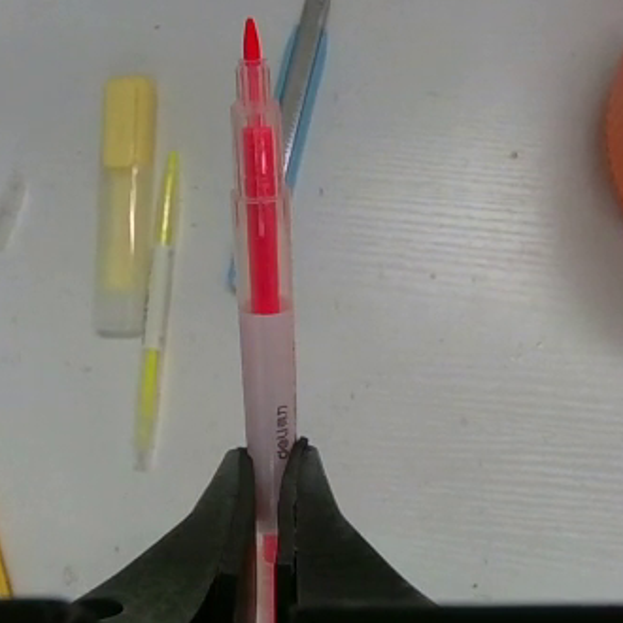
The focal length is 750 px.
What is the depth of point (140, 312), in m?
0.34
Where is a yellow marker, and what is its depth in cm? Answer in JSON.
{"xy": [125, 193], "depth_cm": 33.7}
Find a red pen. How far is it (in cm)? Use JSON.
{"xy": [259, 231], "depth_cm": 12.4}
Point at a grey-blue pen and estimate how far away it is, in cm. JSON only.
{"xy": [301, 68], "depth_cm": 33.7}
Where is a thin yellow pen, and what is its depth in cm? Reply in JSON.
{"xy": [153, 314], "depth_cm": 33.9}
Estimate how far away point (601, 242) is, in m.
0.32
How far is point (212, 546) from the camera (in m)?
0.09
